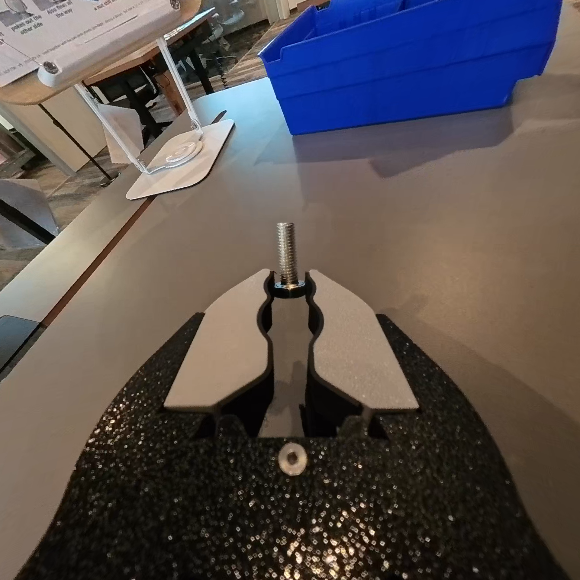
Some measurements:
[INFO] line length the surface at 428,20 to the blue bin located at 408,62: 3.4 cm
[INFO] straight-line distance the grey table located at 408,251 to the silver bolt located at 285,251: 12.9 cm
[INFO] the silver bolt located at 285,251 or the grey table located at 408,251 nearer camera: the silver bolt
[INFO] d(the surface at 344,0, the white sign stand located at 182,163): 35.8 cm
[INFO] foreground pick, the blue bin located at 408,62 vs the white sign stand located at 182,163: the blue bin
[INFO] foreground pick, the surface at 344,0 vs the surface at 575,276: the surface at 575,276
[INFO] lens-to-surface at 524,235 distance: 18.0 cm
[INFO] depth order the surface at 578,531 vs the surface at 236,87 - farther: the surface at 236,87
